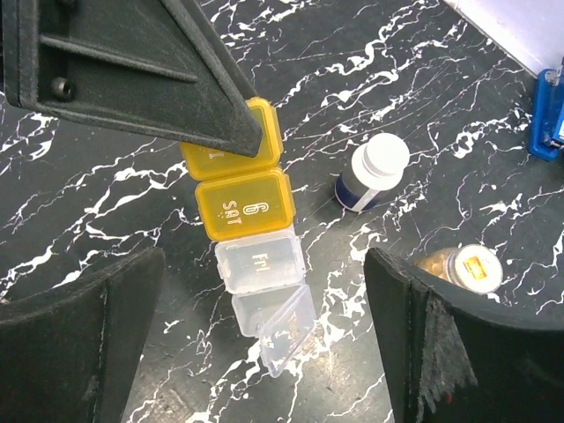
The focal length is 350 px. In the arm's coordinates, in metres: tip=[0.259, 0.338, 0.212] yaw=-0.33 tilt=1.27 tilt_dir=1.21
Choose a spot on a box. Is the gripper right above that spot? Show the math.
Box: at (231, 207)
Spot straight below the gripper: (262, 260)
Error right in the picture: about -0.015 m
Error up in the picture: about 0.019 m
Picture right, in the arm's axes = (cos(yaw), sin(yaw)) = (cos(-0.33), sin(-0.33)) = (0.946, -0.324)
Picture up, in the arm's axes = (-sin(yaw), cos(yaw)) = (0.324, 0.946)
Move = error right * picture right + error up * picture up = -0.015 * (0.946, -0.324) + 0.019 * (0.324, 0.946) = (-0.008, 0.023) m
Target = tip + move = (0.259, 0.338) + (-0.008, 0.023) = (0.251, 0.361) m
Length of the move = sqrt((-0.008)^2 + 0.023^2) = 0.024 m
Lined up (within 0.02 m)? 0.024 >= 0.02, so no
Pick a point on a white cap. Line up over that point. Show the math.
White cap: at (387, 152)
Spot straight below the gripper: (262, 260)
Error right in the picture: about 0.112 m
Error up in the picture: about 0.123 m
Picture right, in the arm's axes = (cos(yaw), sin(yaw)) = (cos(-0.33), sin(-0.33)) = (0.946, -0.324)
Picture up, in the arm's axes = (-sin(yaw), cos(yaw)) = (0.324, 0.946)
Move = error right * picture right + error up * picture up = 0.112 * (0.946, -0.324) + 0.123 * (0.324, 0.946) = (0.146, 0.080) m
Target = tip + move = (0.259, 0.338) + (0.146, 0.080) = (0.405, 0.418) m
Length of the move = sqrt(0.146^2 + 0.080^2) = 0.166 m
Already lined up (within 0.02 m)? 0.166 >= 0.02, so no
